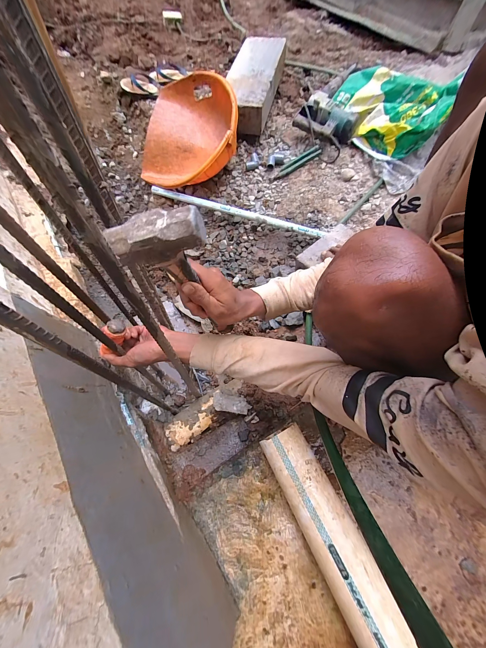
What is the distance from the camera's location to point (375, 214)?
86.8cm

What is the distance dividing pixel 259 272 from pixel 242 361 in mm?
523

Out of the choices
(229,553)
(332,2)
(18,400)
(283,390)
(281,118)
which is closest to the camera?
(18,400)

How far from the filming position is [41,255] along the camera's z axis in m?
0.28

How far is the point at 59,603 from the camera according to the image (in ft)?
0.56

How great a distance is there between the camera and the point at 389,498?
0.48 metres

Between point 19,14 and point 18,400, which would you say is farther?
point 18,400

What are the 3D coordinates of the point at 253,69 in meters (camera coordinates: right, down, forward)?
(0.048, -1.135, 1.013)

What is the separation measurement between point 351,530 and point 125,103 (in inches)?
72.21

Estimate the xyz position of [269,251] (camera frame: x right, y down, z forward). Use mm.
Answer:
(103, -286, 893)

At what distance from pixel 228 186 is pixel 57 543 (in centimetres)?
107.6

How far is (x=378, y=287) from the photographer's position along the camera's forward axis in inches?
7.78

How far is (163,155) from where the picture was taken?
3.060ft

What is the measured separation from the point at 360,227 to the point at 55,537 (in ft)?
3.44

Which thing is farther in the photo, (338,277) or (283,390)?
(283,390)

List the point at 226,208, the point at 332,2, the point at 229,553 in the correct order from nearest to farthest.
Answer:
the point at 229,553, the point at 226,208, the point at 332,2

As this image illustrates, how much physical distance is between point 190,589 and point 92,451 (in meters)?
0.24

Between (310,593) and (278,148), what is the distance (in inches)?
55.11

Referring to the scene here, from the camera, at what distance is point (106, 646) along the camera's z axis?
7.15 inches

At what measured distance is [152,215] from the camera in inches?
8.82

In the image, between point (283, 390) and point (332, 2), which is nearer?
point (283, 390)

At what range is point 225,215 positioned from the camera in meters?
0.91

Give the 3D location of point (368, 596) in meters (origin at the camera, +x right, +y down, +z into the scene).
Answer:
(0.190, 0.413, 0.345)
